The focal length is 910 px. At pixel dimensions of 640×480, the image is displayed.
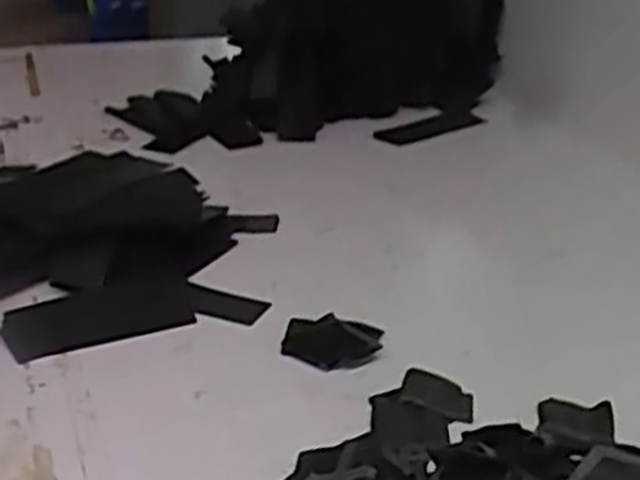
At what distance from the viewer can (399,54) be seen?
134.6 centimetres

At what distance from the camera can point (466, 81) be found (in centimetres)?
141.1

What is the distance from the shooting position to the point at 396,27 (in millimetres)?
1340

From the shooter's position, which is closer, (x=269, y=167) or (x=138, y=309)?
(x=138, y=309)

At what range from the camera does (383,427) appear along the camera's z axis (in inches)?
24.80

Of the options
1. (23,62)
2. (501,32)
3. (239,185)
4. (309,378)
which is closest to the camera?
(309,378)

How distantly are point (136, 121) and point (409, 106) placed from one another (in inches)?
16.77

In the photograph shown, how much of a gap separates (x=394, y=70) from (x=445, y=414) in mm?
781

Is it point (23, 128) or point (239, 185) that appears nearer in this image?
point (239, 185)

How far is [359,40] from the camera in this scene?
50.96 inches

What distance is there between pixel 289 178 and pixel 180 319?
0.356 m

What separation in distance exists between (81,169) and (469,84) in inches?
26.02

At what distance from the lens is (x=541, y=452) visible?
1.745 ft

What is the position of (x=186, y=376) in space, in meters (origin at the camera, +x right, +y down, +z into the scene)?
(-0.105, 0.107, 0.712)

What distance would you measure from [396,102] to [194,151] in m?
0.320

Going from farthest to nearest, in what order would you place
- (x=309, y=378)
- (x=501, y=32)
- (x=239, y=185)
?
(x=501, y=32)
(x=239, y=185)
(x=309, y=378)

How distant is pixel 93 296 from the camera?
79.7cm

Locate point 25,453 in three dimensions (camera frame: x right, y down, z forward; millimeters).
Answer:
(-205, 148, 624)

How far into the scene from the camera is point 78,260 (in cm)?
85.7

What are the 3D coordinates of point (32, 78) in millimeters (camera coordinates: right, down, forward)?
(-523, -295, 1636)

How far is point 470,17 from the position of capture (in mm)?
1413

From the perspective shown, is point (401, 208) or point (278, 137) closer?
point (401, 208)

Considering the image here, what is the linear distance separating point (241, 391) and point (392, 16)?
2.654ft
